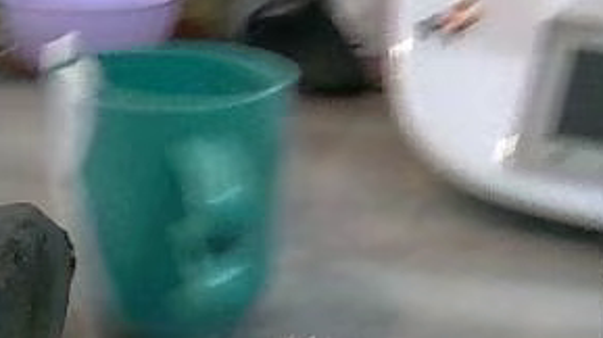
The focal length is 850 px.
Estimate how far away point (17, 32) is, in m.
0.558
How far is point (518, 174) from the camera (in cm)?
37.6
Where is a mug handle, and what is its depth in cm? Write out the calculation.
Location: (211, 170)
Edges: (210, 140), (214, 309)
Span in pixels = √((214 - 210)² + (309 - 140)²) = 169 px
Physical span ≈ 5.0 cm
Distance from the camera = focal length × physical span / span in pixels = 850 × 5.0 / 169 = 25.1 cm
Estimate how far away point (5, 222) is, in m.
0.089
